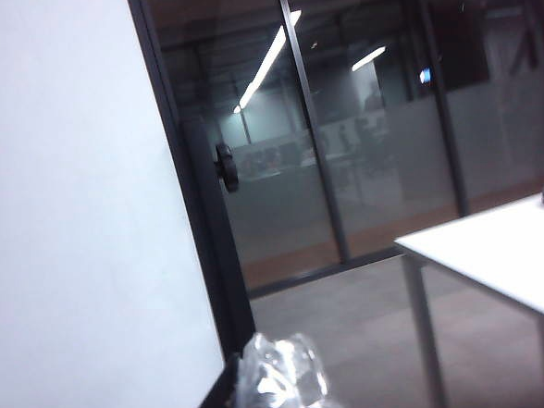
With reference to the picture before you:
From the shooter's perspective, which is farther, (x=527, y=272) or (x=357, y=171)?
(x=357, y=171)

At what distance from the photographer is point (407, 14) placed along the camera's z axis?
272.0cm

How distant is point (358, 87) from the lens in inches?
113.08

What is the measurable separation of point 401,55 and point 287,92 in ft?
2.61

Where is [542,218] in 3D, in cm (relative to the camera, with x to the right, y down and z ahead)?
(67.0, 3.7, 102.7)

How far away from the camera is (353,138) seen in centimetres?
295.1

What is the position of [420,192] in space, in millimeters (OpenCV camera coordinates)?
(1045, -78, 2932)

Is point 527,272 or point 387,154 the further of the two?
point 387,154

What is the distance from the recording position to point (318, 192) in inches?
120.55

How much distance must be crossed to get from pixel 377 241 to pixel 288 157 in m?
0.91

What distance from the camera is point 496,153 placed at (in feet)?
8.86

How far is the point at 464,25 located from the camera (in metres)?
2.61

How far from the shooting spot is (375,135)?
2917mm

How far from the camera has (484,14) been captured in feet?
8.48

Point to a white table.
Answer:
(502, 254)

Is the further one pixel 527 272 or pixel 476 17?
pixel 476 17

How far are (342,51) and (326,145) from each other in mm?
648

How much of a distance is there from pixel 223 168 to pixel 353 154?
8.706 feet
